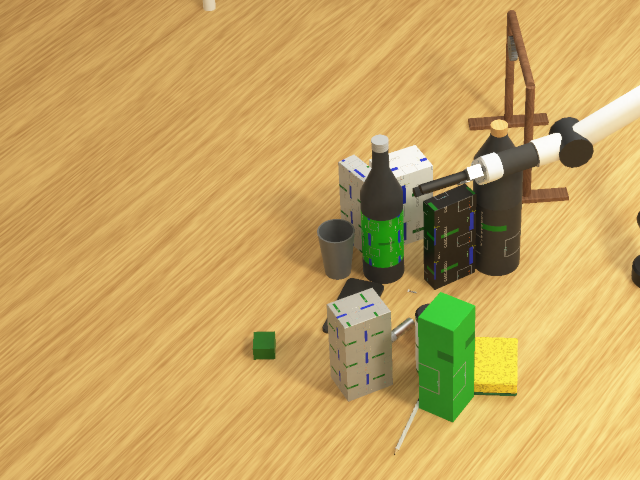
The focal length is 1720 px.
How far away does the box at pixel [360, 344] sit from the point where this was shot (metres)?
2.84 metres, roughly.
Distance between the bottle at pixel [498, 212] and point [611, 383] please
Report lengths in metres.
About 0.36 metres, straight-line.
Depth of the cup at pixel [336, 247] from the viewer (metres)?
It's roughly 3.09 metres from the lens.
How far is the bottle at pixel [498, 212] from me, looking through this camera (metres)?
The camera is 3.04 metres from the bottle at pixel [498, 212].
Which is farther from the spot the photo was taken from, point [550, 110] or point [111, 404]?
Point [550, 110] is more distant.
Report the depth value at point [416, 242]. Report lengths in metres.
I'd estimate 3.22 metres.
